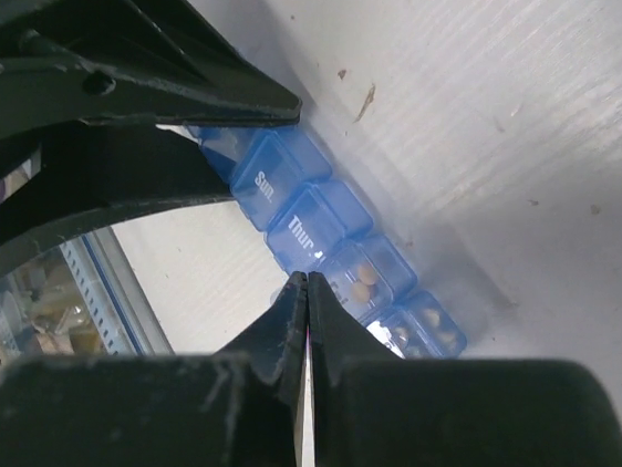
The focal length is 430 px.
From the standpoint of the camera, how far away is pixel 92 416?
0.118 feet

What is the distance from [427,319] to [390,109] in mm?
79

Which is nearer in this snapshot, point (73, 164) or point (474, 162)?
point (474, 162)

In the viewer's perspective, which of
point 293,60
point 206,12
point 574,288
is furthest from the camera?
point 206,12

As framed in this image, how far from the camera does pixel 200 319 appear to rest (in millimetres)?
280

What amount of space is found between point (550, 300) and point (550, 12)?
0.285 feet

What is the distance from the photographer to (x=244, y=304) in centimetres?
24.6

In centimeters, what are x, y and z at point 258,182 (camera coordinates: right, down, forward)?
(-2.2, -2.2, 18.3)

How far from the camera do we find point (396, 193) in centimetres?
16.6

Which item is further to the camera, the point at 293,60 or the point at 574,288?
the point at 293,60

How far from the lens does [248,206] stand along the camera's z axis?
19.0 centimetres

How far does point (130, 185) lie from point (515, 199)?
14.5 cm

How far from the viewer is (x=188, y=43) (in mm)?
165

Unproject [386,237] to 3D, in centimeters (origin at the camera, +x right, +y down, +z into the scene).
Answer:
(3.0, 0.2, 17.3)

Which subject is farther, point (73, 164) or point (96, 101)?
point (73, 164)

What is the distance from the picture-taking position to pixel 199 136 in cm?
20.2

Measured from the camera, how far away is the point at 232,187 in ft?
0.639

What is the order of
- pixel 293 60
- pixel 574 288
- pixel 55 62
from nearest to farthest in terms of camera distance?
1. pixel 55 62
2. pixel 574 288
3. pixel 293 60

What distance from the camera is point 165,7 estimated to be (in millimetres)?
162

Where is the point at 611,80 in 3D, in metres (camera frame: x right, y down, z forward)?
(0.082, -0.042, 0.115)

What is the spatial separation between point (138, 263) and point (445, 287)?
237 mm

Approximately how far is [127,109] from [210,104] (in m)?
0.028

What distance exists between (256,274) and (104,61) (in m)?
0.131
